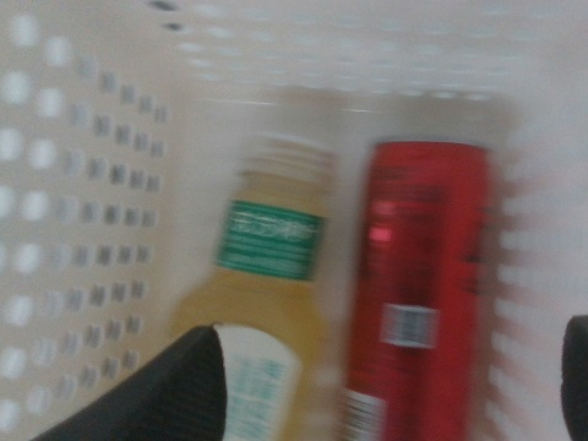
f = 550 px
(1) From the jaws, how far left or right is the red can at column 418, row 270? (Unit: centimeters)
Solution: 1.4 to the right
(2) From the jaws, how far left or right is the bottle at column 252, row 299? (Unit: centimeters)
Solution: 5.2 to the left
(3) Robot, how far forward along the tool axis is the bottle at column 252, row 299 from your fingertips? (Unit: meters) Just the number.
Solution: 0.095
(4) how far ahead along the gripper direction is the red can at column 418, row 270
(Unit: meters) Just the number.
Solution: 0.103
